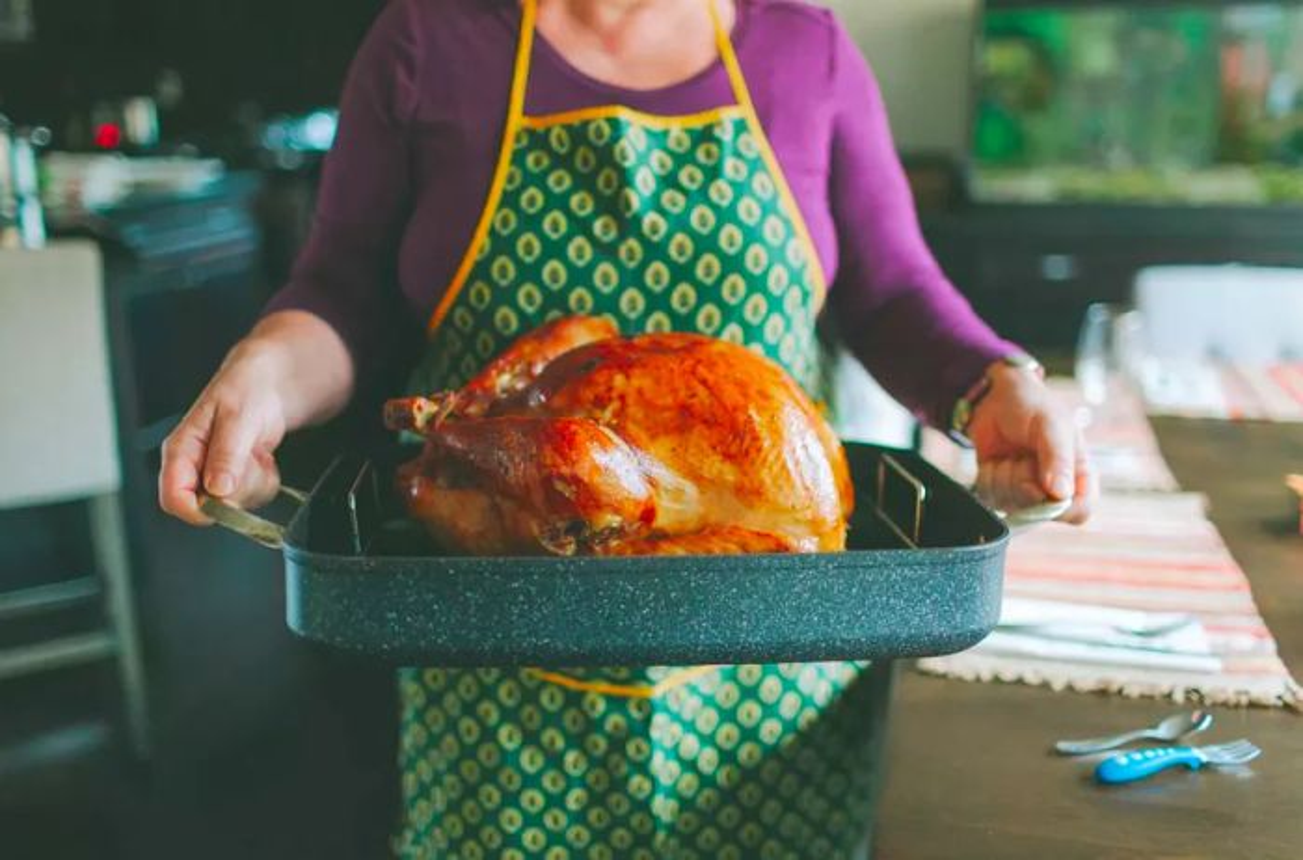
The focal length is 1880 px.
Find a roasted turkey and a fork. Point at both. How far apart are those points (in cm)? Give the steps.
Roasted turkey: at (624, 451), depth ~ 120.5 cm
Fork: at (1173, 758), depth ~ 131.0 cm
Gap in the image plane ~ 43.7 cm
Depth gap = 131.0 - 120.5 = 10.5 cm
Total distance = sqrt(gap in the image plane**2 + depth gap**2) = sqrt(43.7**2 + 10.5**2) = 44.9 cm
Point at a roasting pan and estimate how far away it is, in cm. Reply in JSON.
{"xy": [641, 600], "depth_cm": 107.4}
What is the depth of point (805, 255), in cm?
155.7
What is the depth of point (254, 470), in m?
1.286
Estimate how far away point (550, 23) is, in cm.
155.2
